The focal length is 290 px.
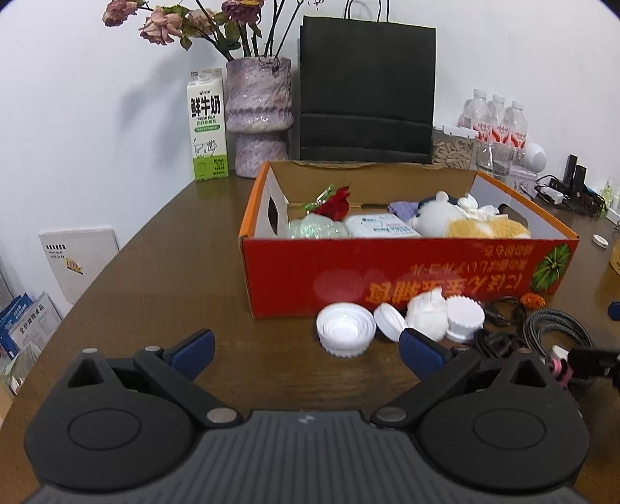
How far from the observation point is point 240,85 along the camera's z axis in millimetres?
448

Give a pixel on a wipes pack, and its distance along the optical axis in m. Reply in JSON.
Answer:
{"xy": [380, 227], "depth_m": 0.261}

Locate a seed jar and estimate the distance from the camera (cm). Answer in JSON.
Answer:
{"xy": [453, 149], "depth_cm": 51.1}

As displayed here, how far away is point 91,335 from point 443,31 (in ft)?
2.681

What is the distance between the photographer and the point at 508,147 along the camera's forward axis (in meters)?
0.542

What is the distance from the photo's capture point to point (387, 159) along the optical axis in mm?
524

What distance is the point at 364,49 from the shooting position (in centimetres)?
42.1

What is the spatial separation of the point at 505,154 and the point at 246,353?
700 millimetres

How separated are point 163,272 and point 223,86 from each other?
430mm

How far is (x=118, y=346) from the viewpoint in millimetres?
191

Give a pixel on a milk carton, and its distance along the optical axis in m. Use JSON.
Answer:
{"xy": [207, 124], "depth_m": 0.508}

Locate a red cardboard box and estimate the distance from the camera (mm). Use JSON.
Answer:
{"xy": [407, 275], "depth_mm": 204}

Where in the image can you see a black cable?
[500,337]

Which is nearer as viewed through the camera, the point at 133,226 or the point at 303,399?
the point at 303,399

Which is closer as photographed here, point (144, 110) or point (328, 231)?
point (328, 231)

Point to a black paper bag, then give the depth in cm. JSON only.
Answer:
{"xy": [366, 93], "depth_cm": 46.5}

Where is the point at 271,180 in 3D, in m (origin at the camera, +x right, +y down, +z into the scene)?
(-0.045, -0.098, 0.349)

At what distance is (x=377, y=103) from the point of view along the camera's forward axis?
18.62 inches

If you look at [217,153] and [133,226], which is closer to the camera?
[217,153]

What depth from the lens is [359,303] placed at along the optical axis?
217 mm

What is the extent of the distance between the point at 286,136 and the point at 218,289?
397 mm

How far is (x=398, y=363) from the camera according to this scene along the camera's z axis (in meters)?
0.186

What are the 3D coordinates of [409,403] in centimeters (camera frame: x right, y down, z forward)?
(2.6, 3.7, 6.4)
